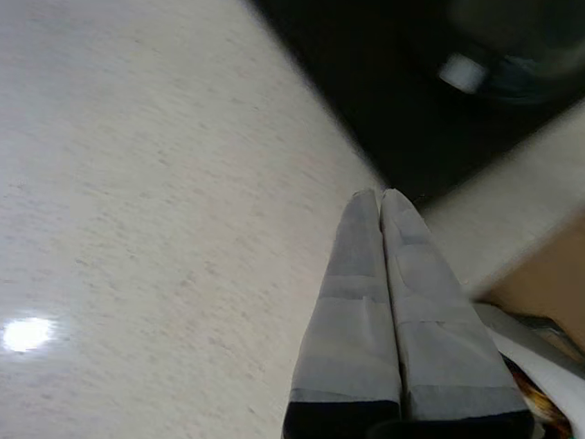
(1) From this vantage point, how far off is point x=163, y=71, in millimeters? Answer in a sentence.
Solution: Along the camera's viewing axis, point x=163, y=71 is 332mm out.
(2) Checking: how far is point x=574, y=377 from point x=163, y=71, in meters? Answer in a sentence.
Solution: Measured in 3D, the distance from point x=574, y=377 to point x=163, y=71 is 0.871m.
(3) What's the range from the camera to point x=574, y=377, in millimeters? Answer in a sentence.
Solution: Along the camera's viewing axis, point x=574, y=377 is 787mm out.
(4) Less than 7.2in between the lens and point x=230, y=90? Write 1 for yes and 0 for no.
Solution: 0
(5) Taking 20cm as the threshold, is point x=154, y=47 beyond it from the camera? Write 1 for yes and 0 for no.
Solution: 1
